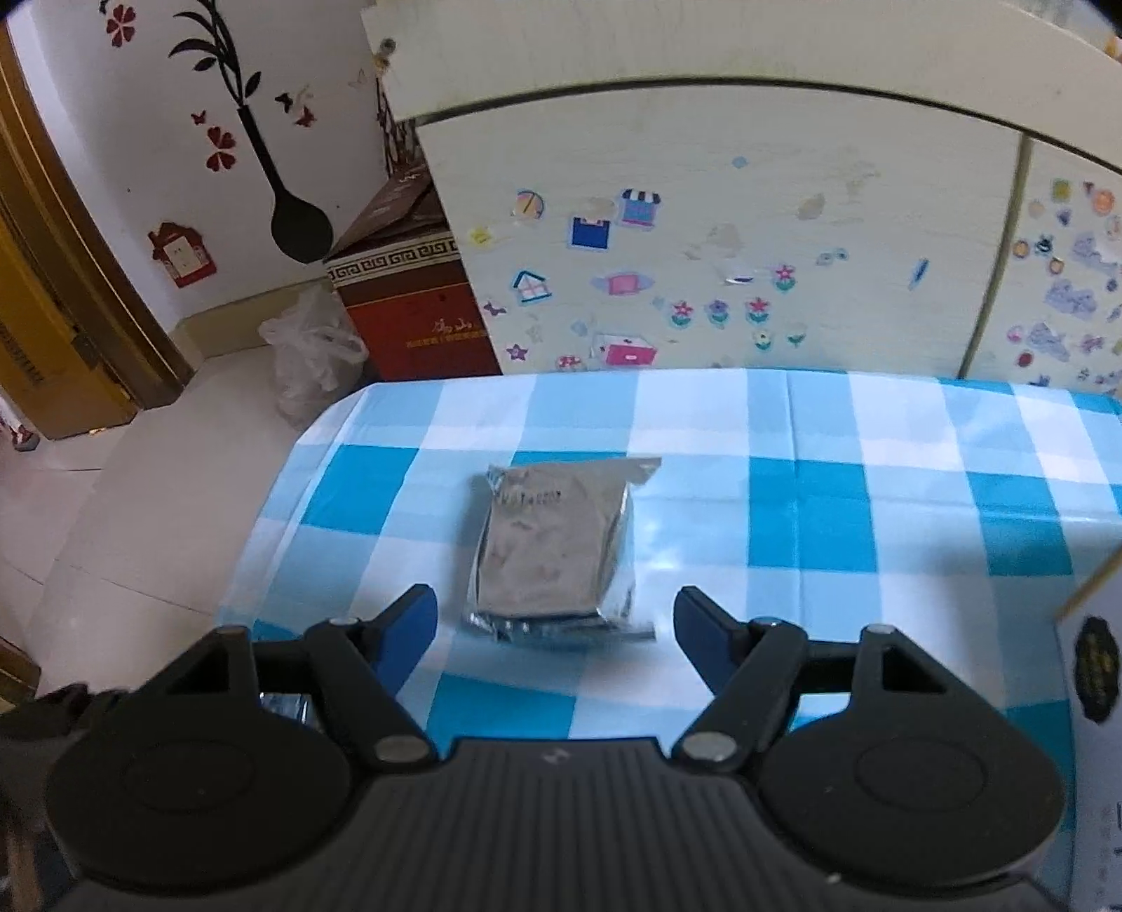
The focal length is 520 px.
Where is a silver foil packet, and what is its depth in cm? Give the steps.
Pixel: (555, 548)
Edge pixels: (477, 547), (634, 551)
Apparent size = √((634 - 477)² + (551 - 547)²) = 157 px
Real size ≈ 5.7 cm
Distance = focal length × real size / apparent size = 520 × 5.7 / 157 = 18.9 cm
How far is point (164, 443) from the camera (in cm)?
85.2
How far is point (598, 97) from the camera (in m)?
0.160
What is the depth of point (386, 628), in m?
0.102
